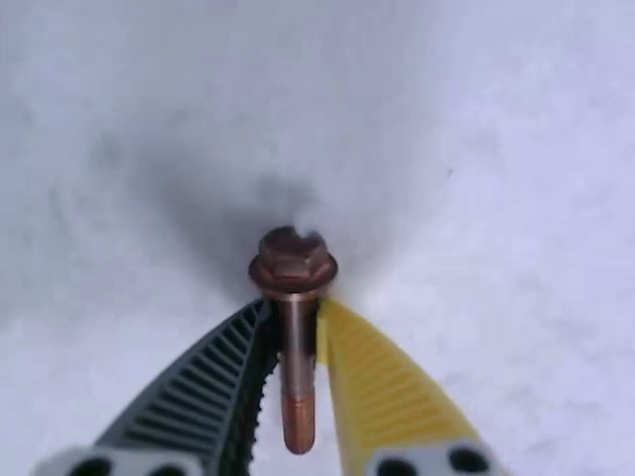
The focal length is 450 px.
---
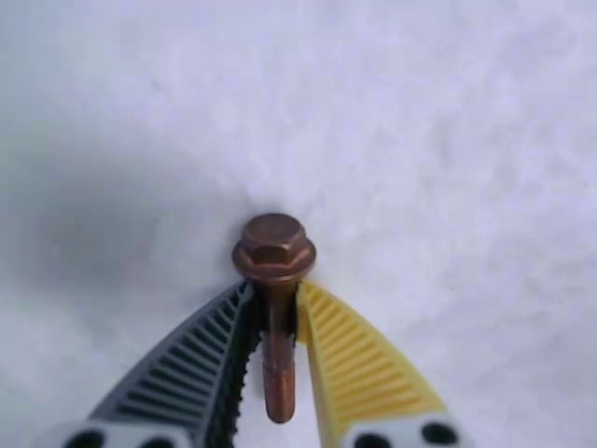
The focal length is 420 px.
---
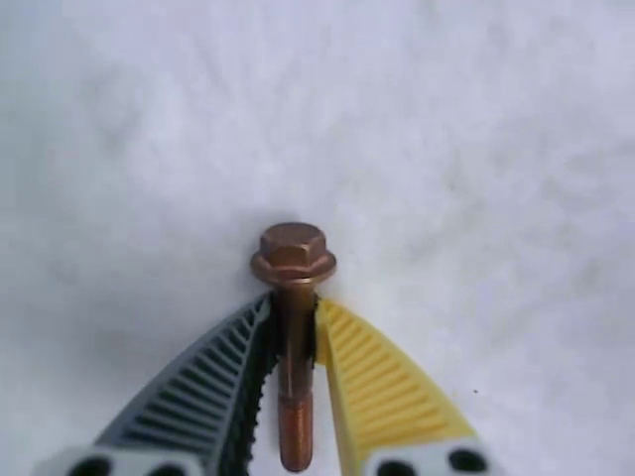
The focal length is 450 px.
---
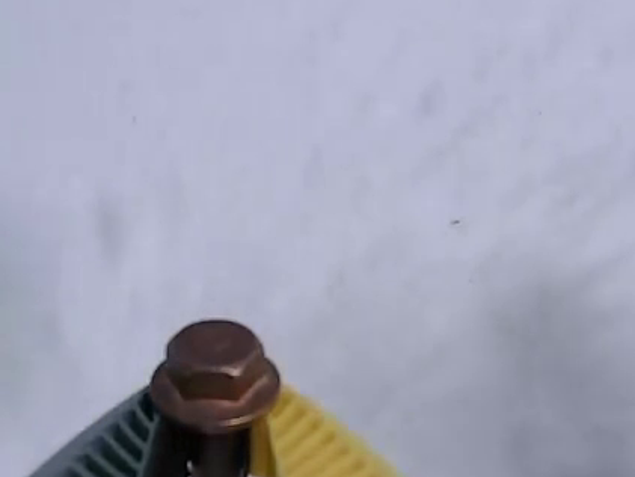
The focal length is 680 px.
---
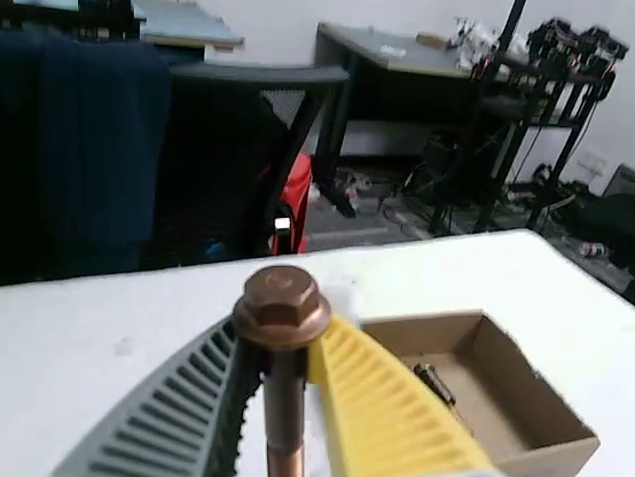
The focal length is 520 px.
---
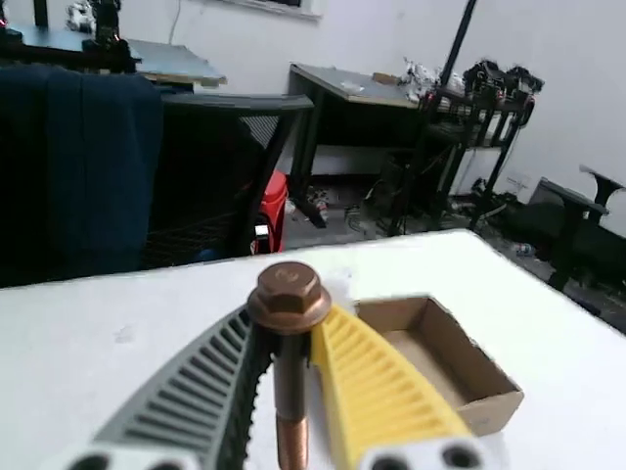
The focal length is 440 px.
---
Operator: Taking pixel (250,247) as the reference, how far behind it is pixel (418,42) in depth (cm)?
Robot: Something like 160.7 cm.
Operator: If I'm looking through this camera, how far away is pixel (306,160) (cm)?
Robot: Roughly 205.8 cm.
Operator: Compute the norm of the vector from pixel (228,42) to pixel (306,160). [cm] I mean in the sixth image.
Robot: Close to 60.4 cm.
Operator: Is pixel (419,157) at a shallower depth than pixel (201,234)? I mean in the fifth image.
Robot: No
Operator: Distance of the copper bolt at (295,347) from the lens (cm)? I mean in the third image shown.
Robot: That's 11.5 cm.
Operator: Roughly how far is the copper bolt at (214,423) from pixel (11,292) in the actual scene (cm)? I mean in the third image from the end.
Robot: ~15.2 cm
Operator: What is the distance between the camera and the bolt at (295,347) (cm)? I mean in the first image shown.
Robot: The depth is 11.5 cm.
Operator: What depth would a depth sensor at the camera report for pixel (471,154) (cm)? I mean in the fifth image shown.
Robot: 220.2 cm.
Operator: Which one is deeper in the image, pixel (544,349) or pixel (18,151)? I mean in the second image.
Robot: Looks like pixel (544,349).
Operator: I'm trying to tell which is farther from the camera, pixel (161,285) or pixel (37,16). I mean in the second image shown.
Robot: Pixel (161,285) is further.
